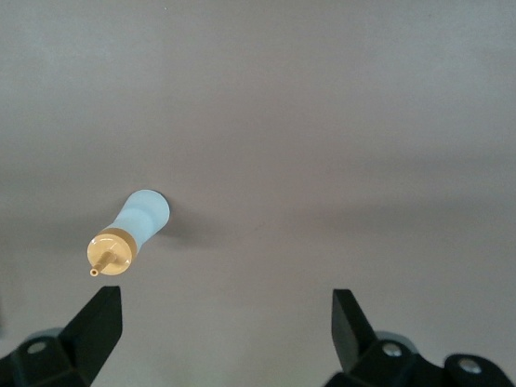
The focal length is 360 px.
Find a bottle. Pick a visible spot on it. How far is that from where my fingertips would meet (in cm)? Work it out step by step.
Where the fingertips would meet: pixel (229, 296), depth ≈ 16.4 cm
Bottle: pixel (135, 230), depth ≈ 44.4 cm
Forward = object depth − fingertip depth = 44.4 − 16.4 = 28.0 cm
Right of the fingertips ≈ -13.5 cm
Down from the fingertips ≈ 2.1 cm
Straight-line distance = √(forward² + right² + down²) = √(28.0² + (-13.5)² + 2.1²) = 31.2 cm
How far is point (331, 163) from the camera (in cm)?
55.4
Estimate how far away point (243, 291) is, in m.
0.60
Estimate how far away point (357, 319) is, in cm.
12.2
